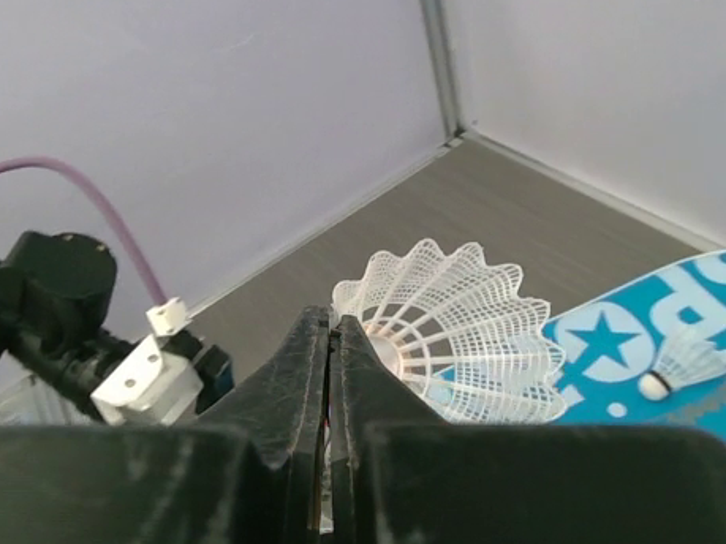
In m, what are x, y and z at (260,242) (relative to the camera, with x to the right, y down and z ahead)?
(-0.169, -0.048, 1.010)

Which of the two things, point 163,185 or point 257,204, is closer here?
point 163,185

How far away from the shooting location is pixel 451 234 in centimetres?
89.2

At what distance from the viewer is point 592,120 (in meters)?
0.838

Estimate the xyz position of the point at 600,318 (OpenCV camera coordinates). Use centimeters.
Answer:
(26.6, 5.2, 70.8)

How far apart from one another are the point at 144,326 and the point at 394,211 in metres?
0.432

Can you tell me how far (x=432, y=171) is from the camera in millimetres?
1011

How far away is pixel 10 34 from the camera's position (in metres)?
0.669

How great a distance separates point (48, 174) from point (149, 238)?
170 millimetres

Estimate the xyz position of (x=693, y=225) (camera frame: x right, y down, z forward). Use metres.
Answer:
(0.417, -0.060, 0.793)

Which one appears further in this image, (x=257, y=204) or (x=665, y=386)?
(x=257, y=204)

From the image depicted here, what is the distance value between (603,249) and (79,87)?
69.0cm

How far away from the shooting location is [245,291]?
914 millimetres

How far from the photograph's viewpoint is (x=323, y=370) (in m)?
0.103

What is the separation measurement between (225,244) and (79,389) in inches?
22.41

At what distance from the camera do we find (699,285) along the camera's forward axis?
70.7 cm

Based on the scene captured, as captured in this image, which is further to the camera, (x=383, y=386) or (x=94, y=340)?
(x=94, y=340)

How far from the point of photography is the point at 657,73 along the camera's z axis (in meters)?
0.713

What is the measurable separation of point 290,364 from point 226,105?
32.03 inches

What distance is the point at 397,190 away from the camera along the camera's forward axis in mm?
999

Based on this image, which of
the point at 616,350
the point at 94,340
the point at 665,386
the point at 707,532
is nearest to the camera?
the point at 707,532

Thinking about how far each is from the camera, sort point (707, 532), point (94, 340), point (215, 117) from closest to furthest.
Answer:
point (707, 532) → point (94, 340) → point (215, 117)

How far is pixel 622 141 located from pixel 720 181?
0.435 feet
